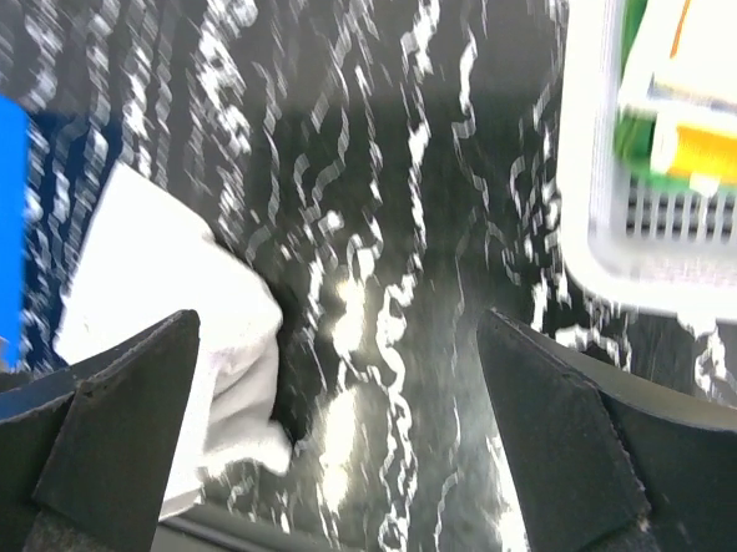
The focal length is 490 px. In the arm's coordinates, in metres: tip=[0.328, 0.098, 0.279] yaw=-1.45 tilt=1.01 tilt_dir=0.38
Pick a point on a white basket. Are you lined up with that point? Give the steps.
White basket: at (652, 249)
Spot straight below the gripper: (467, 308)
Offset right in the image ≈ 0.127 m
Offset up in the image ≈ 0.038 m
Image right, in the arm's axes = (cos(yaw), sin(yaw)) = (cos(-1.45), sin(-1.45)) = (0.121, -0.993)
Image up, in the arm's axes = (-sin(yaw), cos(yaw)) = (0.993, 0.121)
Move = offset right × image right + offset up × image up = 0.127 × (0.121, -0.993) + 0.038 × (0.993, 0.121) = (0.053, -0.122) m
Goal = tip + move = (0.328, 0.098) + (0.053, -0.122) = (0.381, -0.024) m
Distance to move = √(0.053² + (-0.122)²) = 0.133 m
Lined up (within 0.02 m)? 0.133 ≥ 0.02, so no
